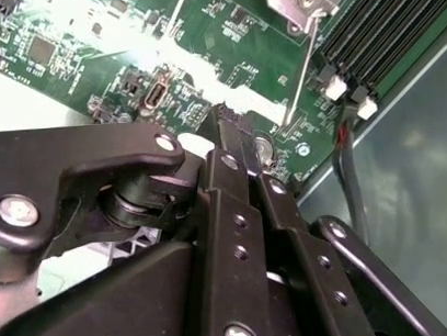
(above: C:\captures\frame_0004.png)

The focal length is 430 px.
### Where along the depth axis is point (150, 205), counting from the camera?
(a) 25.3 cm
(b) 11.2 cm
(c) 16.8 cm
b

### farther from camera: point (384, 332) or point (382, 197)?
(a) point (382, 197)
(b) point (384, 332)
a

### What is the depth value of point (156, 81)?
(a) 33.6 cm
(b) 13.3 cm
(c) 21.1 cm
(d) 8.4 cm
c

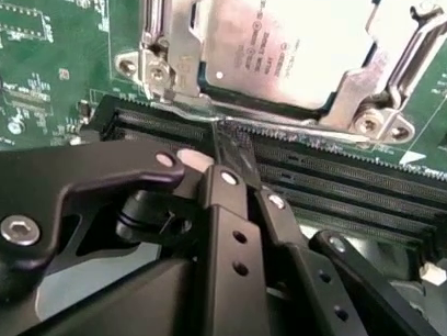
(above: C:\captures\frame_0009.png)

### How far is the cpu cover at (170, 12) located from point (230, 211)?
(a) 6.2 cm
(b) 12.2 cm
a

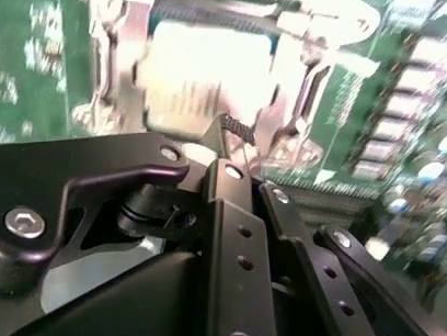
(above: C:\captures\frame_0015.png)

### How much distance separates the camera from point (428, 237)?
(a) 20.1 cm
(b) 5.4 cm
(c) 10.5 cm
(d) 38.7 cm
a

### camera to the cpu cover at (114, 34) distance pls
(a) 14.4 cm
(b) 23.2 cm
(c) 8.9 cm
a

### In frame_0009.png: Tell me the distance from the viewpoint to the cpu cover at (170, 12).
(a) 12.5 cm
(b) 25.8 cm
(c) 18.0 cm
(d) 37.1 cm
a

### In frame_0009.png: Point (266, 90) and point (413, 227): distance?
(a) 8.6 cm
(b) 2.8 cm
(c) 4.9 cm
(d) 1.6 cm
a

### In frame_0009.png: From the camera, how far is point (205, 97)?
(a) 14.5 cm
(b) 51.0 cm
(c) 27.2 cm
a

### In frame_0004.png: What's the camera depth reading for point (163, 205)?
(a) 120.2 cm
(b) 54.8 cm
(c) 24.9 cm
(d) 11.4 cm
d

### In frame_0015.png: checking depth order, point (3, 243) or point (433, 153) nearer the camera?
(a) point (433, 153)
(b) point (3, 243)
b

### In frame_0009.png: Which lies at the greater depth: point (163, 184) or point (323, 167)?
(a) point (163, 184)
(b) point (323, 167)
b

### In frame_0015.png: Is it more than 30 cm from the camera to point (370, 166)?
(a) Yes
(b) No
b

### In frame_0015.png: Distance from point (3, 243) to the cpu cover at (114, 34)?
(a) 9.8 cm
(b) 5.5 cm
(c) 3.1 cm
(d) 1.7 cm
a

